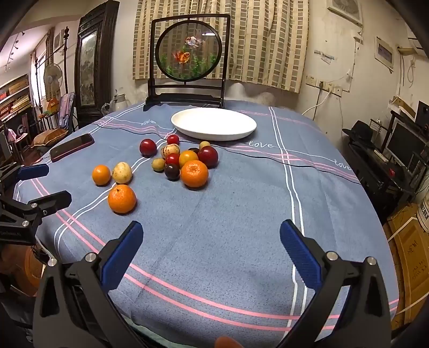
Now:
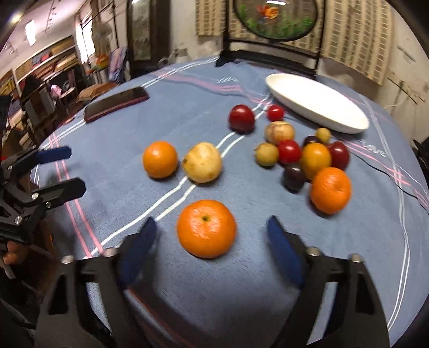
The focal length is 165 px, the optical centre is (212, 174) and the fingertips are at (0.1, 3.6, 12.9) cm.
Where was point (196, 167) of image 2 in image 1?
[117, 174]
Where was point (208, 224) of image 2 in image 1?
[119, 192]
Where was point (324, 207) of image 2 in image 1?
[188, 183]
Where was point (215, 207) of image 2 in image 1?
[123, 186]
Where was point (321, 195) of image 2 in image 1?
[184, 177]
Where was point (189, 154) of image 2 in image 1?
[114, 169]
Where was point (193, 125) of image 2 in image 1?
[123, 155]
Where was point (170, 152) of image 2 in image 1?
[106, 170]
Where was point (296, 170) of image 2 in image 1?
[170, 167]
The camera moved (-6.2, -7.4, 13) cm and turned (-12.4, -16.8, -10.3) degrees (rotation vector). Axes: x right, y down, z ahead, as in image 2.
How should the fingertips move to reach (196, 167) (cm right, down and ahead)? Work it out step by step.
Same point in image 1: (117, 174)
Lens distortion: too large to triangulate
Estimated depth ≈ 14.7 cm
Right of the camera = (x − centre x) × depth / focal length = (196 − 212) × 14.7 / 165 = -1.4 cm
Down from the camera = (y − centre y) × depth / focal length = (167 − 174) × 14.7 / 165 = -0.6 cm
Offset = (right, down, depth) − fingertips = (-1.4, -0.6, 14.7) − (0.1, 3.6, 12.9) = (-1.5, -4.2, 1.8) cm
Is that point where the fingertips would close? no
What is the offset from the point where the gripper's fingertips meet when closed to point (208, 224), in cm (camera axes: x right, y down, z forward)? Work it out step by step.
Same point in image 1: (119, 192)
Lens distortion: large, but it has little effect on this depth
Without the rotation = (119, 192) rotated by (12.4, 16.8, 10.3) degrees = (176, 145)
Parallax in y = 145 − 224 = -79 px
Pixels from centre = 145 − 174 = -29 px
Depth = (focal length × move down − pixels from centre × move ahead) / parallax = (165 × (-7.4) − (-29) × 13) / (-79) = (-1221 − (-377)) / (-79) = -844 / (-79) = 10.7 cm
Right of the camera = (x − centre x) × depth / focal length = (208 − 212) × 10.7 / 165 = -0.3 cm
Down from the camera = (y − centre y) × depth / focal length = (224 − 174) × 10.7 / 165 = 3.2 cm
Offset = (right, down, depth) − fingertips = (-0.3, 3.2, 10.7) − (0.1, 3.6, 12.9) = (-0.4, -0.4, -2.2) cm
Is that point where the fingertips would close? yes
